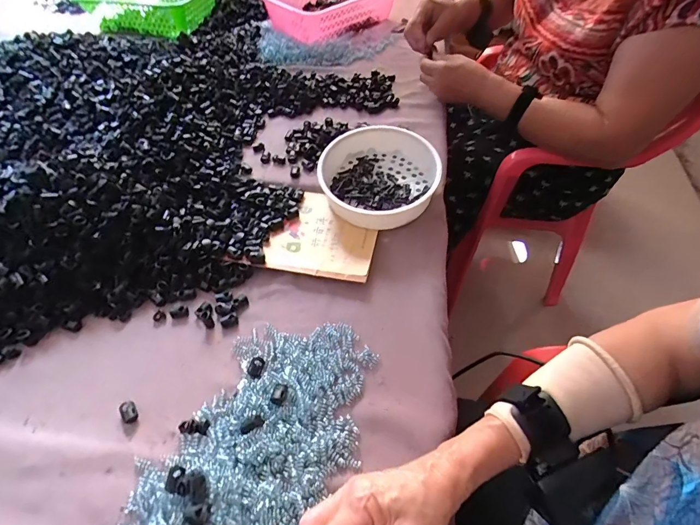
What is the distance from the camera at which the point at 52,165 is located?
0.470 m

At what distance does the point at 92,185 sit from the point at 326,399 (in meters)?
0.378

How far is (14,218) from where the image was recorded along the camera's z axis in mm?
438

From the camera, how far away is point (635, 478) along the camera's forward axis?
0.941 ft

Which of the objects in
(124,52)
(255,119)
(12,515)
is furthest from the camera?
(124,52)

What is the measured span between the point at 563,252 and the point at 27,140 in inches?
43.57

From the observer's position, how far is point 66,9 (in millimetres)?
1012

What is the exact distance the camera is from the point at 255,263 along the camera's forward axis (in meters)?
0.473

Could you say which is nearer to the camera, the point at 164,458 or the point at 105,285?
the point at 164,458

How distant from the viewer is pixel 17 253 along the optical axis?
43.4 centimetres

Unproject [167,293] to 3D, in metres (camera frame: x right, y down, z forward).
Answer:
(-0.221, 0.038, 0.459)

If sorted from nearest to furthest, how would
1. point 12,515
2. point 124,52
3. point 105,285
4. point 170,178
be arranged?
point 12,515 → point 105,285 → point 170,178 → point 124,52

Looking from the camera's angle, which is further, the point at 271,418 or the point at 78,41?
the point at 78,41

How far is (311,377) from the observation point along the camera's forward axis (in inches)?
15.25

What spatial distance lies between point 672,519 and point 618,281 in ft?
5.183

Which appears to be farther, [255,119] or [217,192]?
[255,119]

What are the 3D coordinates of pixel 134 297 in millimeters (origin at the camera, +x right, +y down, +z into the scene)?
(-257, 41, 452)

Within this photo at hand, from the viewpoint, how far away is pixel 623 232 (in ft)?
4.714

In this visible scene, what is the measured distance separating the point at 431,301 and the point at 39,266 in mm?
456

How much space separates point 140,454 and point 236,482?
0.104 m

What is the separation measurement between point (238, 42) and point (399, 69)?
0.363 metres

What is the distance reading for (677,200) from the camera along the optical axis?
1.319m

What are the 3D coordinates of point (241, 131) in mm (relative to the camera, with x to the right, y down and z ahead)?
(-181, -218, 632)
